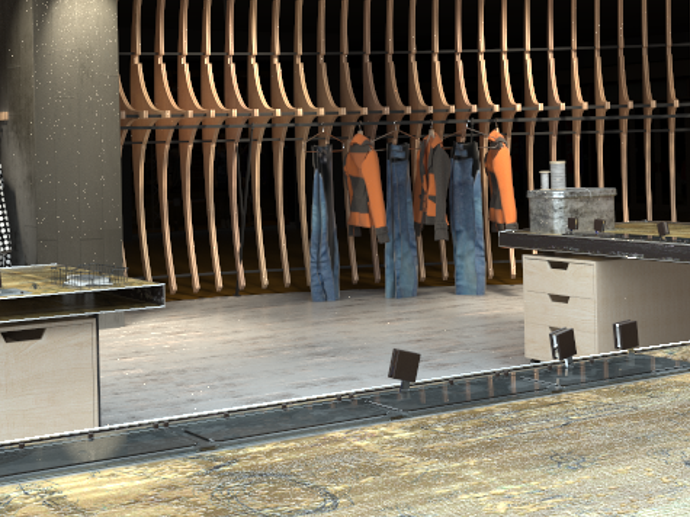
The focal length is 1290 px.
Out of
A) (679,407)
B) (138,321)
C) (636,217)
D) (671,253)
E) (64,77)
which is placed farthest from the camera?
(636,217)

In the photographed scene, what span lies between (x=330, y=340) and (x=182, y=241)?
30.2 ft

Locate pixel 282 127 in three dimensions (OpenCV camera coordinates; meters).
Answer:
(-0.53, -1.10, 10.76)

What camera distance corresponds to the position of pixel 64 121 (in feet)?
29.1

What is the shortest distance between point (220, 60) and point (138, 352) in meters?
10.9

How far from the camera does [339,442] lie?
2.36m

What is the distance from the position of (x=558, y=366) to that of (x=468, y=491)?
3.43 ft

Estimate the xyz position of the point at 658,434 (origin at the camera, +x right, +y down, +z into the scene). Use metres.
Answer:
(0.56, 0.31, 2.36)

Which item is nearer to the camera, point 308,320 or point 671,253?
point 671,253

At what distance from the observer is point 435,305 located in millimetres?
10025

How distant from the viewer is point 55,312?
485 centimetres

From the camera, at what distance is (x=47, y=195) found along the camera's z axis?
8.85 m

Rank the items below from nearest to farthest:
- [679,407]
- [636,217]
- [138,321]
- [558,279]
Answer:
1. [679,407]
2. [558,279]
3. [138,321]
4. [636,217]

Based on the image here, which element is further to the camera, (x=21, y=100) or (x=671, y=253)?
(x=21, y=100)

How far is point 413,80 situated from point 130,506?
30.8ft

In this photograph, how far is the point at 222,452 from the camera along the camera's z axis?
2297mm

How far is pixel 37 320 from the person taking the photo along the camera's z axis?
4.92m

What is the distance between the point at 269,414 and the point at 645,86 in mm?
9011

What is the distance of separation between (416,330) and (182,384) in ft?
7.32

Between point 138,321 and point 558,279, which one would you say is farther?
point 138,321

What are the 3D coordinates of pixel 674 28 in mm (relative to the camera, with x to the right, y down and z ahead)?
(5072, -3540, 19676)

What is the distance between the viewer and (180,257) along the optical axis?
48.8ft

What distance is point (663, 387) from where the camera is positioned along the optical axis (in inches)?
110
